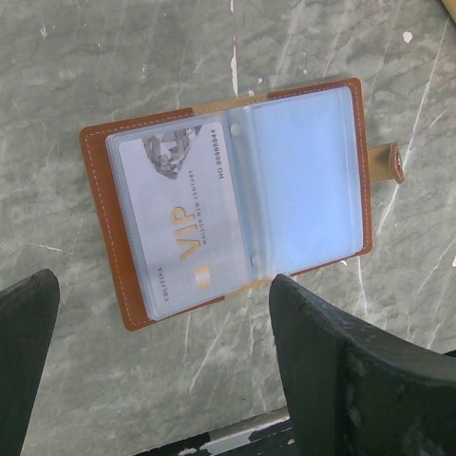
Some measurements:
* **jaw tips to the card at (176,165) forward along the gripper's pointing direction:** 0.068m.
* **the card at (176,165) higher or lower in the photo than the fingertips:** Higher.
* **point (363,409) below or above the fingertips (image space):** Below.
